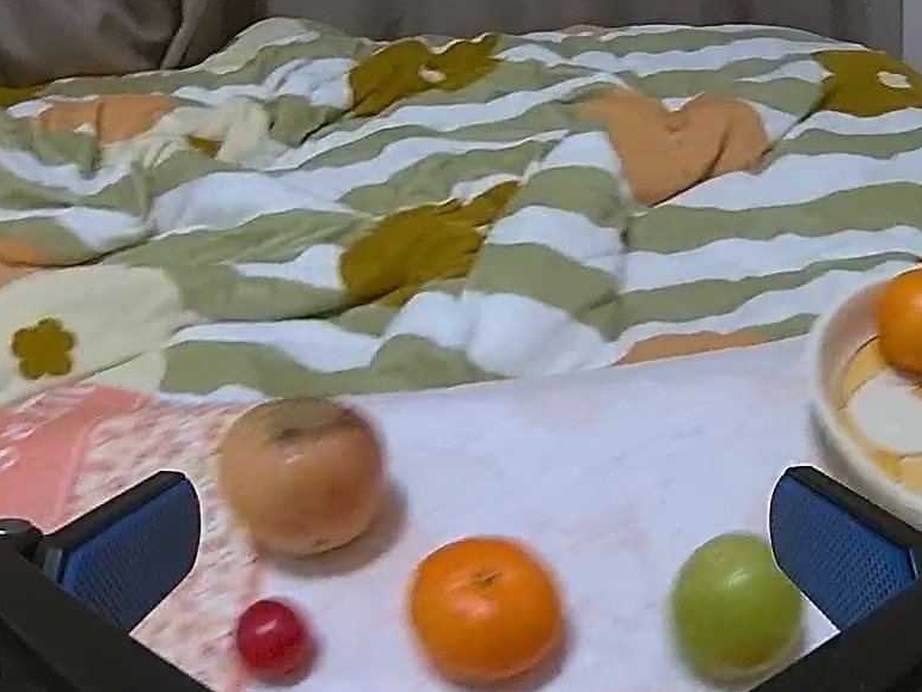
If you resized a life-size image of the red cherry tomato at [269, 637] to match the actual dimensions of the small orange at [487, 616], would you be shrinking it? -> no
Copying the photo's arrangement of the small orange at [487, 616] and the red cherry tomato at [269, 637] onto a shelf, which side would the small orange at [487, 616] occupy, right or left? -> right
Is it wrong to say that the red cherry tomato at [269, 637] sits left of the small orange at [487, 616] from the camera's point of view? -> no
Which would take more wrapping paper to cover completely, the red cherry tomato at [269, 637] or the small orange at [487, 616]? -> the small orange
